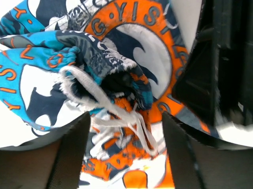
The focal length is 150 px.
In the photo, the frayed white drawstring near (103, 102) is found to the left of the gripper.
